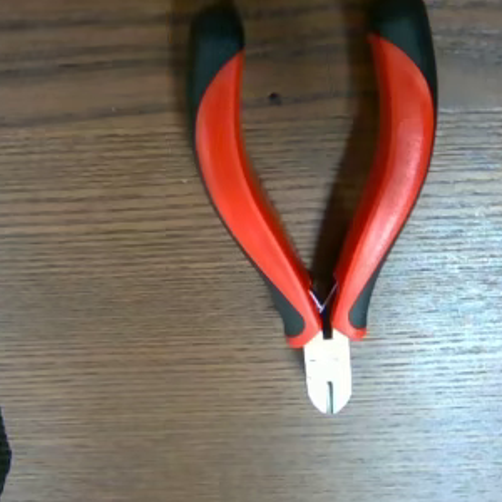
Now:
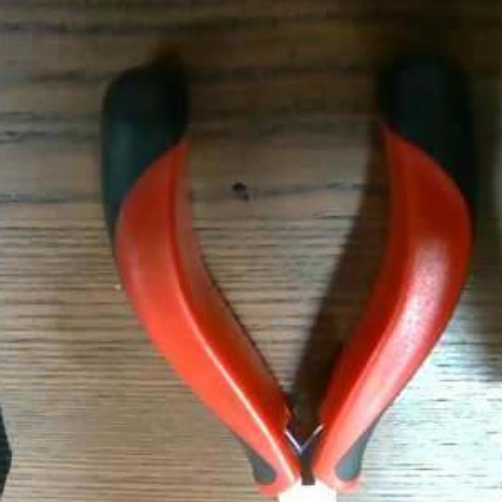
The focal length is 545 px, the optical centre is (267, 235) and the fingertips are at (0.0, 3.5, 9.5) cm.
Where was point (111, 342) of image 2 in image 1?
[176, 229]
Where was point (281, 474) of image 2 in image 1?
[309, 323]
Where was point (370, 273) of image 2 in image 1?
[367, 161]
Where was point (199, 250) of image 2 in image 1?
[246, 147]
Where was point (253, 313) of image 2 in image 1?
[283, 198]
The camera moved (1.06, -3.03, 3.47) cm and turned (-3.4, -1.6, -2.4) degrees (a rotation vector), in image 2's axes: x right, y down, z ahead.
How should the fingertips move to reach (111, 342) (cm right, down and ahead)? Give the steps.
In image 1: (176, 229)
Lens distortion: small
With the camera's turn undone = (176, 229) rotated by (3.4, 1.6, 2.4) degrees = (192, 193)
Disparity in y = 193 - 342 = -149 px
Pixels from centre = 193 - 235 = -42 px
Depth = (focal length * move down - pixels from centre * move ahead) / disparity = (545 * (-3.03) - (-42) * 3.47) / (-149) = (-1651.35 - (-145.74)) / (-149) = -1505.61 / (-149) = 10.1 cm
Right of the camera = (x - centre x) * depth / focal length = (111 - 267) * 10.1 / 545 = -2.9 cm
Down from the camera = (y - centre y) * depth / focal length = (342 - 235) * 10.1 / 545 = 2.0 cm
Offset = (right, down, depth) - fingertips = (-2.9, 2.0, 10.1) - (0.0, 3.5, 9.5) = (-2.9, -1.5, 0.6) cm
Would the fingertips close on that exact spot? maybe
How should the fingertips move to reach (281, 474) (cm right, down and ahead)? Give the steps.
In image 1: (309, 323)
Lens distortion: small
With the camera's turn undone = (309, 323) rotated by (3.4, 1.6, 2.4) degrees = (321, 292)
Disparity in y = 292 - 474 = -182 px
Pixels from centre = 292 - 235 = 57 px
Depth = (focal length * move down - pixels from centre * move ahead) / disparity = (545 * (-3.03) - 57 * 3.47) / (-182) = (-1651.35 - 197.79) / (-182) = -1849.14 / (-182) = 10.2 cm
Right of the camera = (x - centre x) * depth / focal length = (281 - 267) * 10.2 / 545 = 0.3 cm
Down from the camera = (y - centre y) * depth / focal length = (474 - 235) * 10.2 / 545 = 4.5 cm
Offset = (right, down, depth) - fingertips = (0.3, 4.5, 10.2) - (0.0, 3.5, 9.5) = (0.3, 1.0, 0.7) cm
Would the fingertips close on that exact spot? maybe
